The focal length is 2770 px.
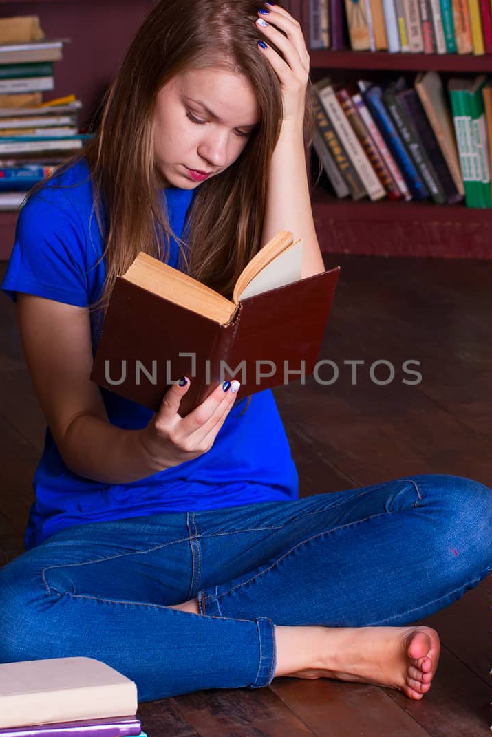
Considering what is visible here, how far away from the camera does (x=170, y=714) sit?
3102 millimetres

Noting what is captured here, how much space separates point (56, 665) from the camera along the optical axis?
2832 millimetres

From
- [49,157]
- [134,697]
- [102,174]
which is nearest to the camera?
[134,697]

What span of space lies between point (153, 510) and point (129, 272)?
1.95ft

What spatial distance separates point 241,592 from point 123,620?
235mm

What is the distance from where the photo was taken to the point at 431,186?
7091 mm

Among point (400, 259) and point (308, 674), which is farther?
point (400, 259)

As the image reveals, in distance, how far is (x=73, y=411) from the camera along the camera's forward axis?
3181 mm

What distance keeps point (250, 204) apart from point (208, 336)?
68cm

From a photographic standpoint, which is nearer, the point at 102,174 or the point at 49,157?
the point at 102,174

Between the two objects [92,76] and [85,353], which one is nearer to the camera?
[85,353]

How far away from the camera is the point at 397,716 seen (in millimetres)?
3113

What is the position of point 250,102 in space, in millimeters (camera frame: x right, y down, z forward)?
(5, -299, 3112)

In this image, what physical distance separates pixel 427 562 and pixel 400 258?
13.0 ft

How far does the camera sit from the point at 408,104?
7.04 metres

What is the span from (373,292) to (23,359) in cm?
115

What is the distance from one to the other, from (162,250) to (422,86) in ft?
12.3

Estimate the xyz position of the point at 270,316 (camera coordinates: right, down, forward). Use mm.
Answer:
(25, -53, 2816)

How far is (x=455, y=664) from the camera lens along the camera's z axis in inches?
132

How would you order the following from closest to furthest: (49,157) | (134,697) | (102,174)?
(134,697) < (102,174) < (49,157)

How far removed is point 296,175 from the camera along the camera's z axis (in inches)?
131

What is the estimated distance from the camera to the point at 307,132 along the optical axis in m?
3.34

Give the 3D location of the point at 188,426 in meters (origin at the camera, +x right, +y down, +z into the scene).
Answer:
(-0.06, 0.06, 2.84)
